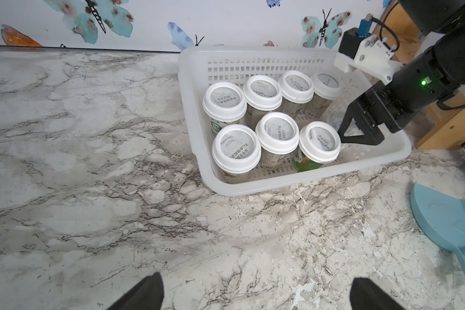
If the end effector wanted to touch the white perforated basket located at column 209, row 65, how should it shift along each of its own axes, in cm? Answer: left 8.1 centimeters, up 8.5 centimeters and forward 34.0 centimeters
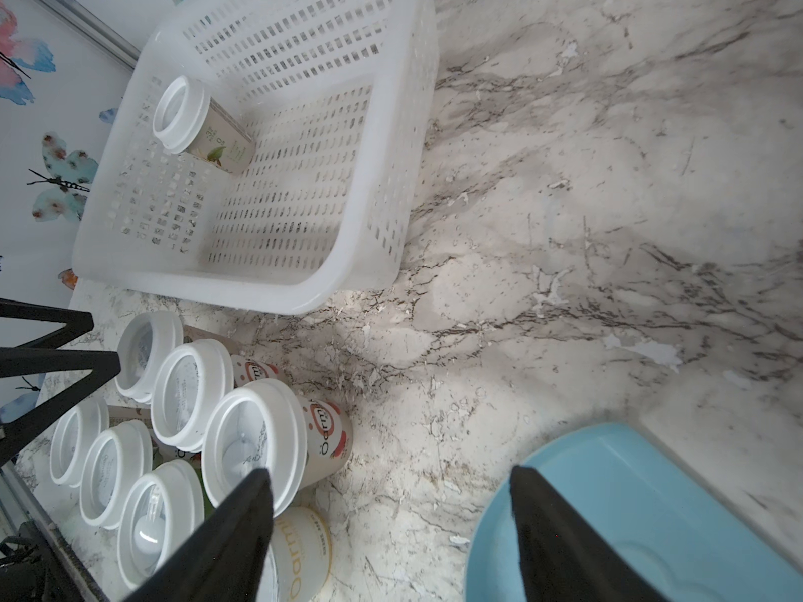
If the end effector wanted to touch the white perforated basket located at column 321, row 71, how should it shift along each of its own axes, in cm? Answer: left 6.4 centimeters, up 12.6 centimeters and forward 33.0 centimeters
